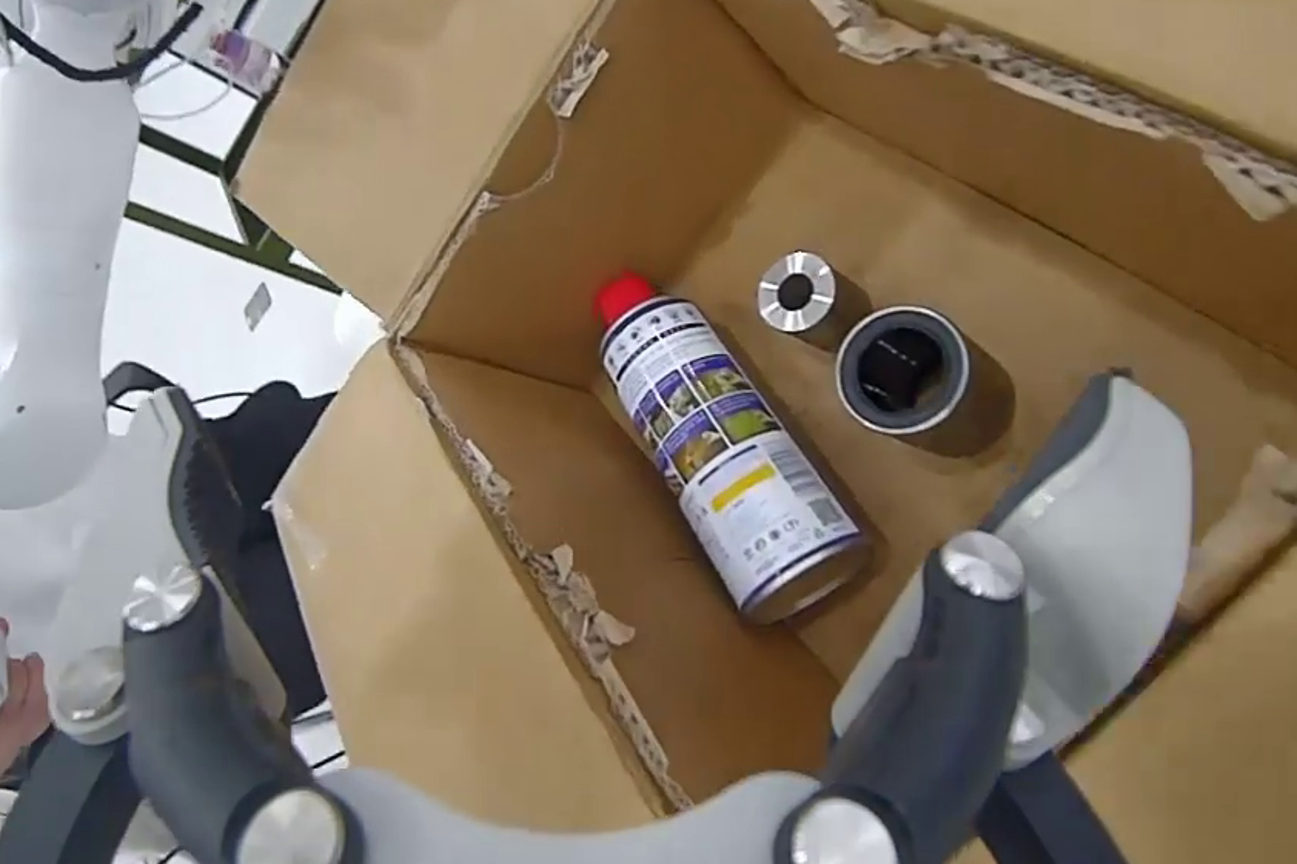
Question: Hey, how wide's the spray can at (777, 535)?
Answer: About 5.9 cm

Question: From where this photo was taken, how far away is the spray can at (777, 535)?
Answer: About 30.6 cm

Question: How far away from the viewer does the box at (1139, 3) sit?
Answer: About 17.2 cm

